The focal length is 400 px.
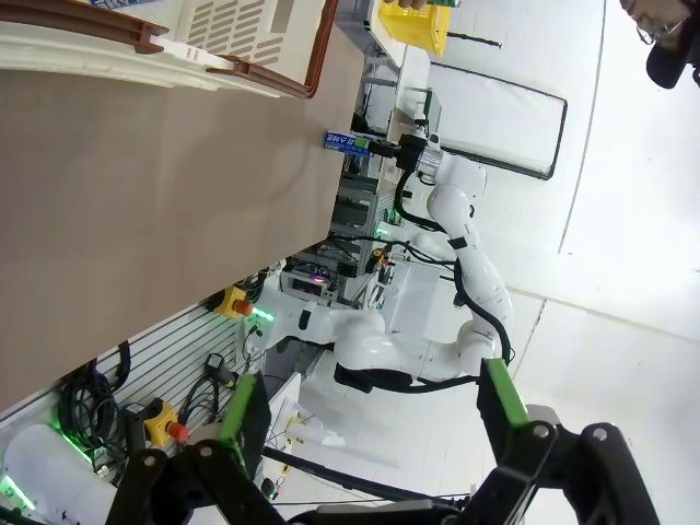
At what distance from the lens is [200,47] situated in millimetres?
397

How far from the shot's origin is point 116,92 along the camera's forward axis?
0.356 metres

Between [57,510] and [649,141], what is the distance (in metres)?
5.267

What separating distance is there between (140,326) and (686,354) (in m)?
5.918

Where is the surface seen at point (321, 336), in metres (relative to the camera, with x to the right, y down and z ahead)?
(-0.084, 0.191, 1.110)

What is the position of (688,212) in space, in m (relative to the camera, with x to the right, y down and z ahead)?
(4.066, -0.675, 3.499)

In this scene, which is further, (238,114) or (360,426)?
(360,426)

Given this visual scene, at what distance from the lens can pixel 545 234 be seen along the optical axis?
4.193 m

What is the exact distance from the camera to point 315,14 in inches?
13.77

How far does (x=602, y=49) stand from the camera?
3391 millimetres

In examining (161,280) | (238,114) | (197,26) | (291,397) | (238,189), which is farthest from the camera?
(291,397)

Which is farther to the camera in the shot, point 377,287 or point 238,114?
point 377,287

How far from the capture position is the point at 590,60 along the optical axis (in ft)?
11.416

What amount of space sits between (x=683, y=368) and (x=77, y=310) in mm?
6081

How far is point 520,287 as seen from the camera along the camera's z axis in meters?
4.437

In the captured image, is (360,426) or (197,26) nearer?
(197,26)

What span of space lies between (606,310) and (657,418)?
2047mm

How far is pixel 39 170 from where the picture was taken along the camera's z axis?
0.293m

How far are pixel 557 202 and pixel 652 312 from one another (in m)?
1.918

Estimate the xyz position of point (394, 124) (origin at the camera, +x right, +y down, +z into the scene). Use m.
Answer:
(0.291, -0.966, 2.526)

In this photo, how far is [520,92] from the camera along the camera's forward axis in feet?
12.712

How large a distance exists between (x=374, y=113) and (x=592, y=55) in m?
2.672

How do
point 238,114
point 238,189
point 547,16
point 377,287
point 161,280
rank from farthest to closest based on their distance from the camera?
point 547,16 > point 377,287 > point 238,189 > point 238,114 > point 161,280
